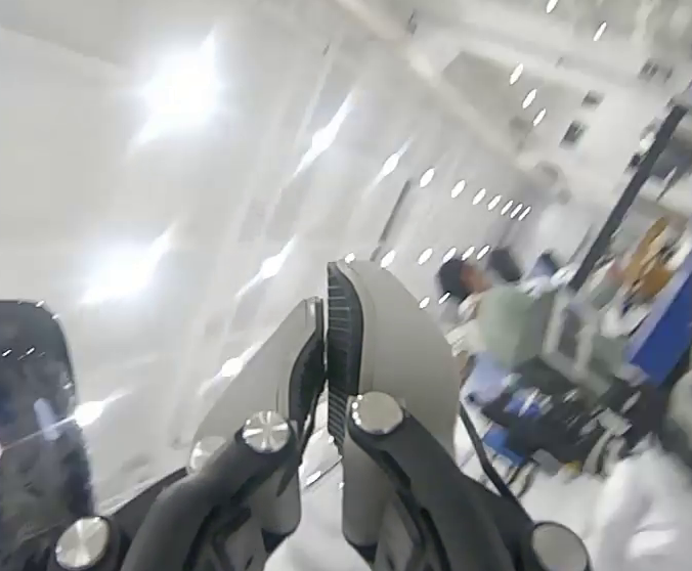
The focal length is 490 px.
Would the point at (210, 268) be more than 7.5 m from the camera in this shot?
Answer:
no
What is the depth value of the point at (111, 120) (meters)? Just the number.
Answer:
3.6
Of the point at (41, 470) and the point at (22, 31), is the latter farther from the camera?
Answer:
yes
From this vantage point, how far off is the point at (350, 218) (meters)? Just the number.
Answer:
6.0
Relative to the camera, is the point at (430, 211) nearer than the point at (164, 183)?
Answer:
no
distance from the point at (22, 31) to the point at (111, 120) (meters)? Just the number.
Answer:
0.8
